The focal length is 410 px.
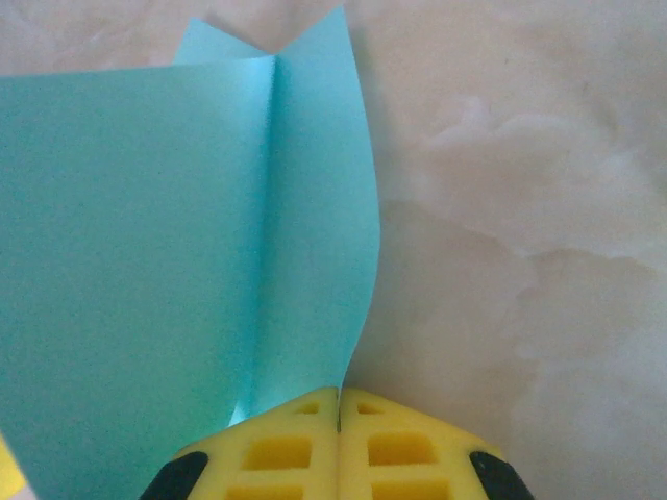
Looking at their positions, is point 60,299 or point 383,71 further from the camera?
point 383,71

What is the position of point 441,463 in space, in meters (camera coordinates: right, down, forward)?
(0.016, 0.031, 0.061)

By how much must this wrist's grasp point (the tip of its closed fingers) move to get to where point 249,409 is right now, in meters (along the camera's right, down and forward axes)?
(-0.022, 0.004, 0.010)

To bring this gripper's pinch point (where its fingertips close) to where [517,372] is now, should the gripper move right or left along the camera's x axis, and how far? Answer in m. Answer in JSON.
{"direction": "right", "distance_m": 0.035}

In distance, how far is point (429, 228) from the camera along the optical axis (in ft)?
0.273

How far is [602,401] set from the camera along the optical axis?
74mm

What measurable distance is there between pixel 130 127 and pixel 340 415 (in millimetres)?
61

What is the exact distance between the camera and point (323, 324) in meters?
0.092

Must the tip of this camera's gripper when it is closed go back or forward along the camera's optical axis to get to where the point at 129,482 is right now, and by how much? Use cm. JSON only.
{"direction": "back", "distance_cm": 1.7}

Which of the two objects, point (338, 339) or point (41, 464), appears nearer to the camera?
point (41, 464)

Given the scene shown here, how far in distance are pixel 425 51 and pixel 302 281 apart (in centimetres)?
5.5

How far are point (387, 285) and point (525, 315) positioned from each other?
28 mm

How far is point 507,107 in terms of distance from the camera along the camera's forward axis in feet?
0.249

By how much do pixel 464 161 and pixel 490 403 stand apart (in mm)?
48

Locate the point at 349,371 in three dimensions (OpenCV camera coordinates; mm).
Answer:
(4, 26, 93)

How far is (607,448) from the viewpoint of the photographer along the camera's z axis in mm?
74

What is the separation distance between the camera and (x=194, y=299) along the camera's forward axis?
0.269 ft

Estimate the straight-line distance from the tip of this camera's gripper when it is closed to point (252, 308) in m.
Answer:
0.030

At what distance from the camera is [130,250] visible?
6.8 centimetres

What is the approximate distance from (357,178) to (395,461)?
0.181ft

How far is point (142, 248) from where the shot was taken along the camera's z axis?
7.0 centimetres

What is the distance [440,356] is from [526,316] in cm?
1.9

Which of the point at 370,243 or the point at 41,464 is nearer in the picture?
the point at 41,464

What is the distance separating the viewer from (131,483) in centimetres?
7.7

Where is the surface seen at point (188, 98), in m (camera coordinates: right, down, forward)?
(-0.026, -0.028, 0.072)
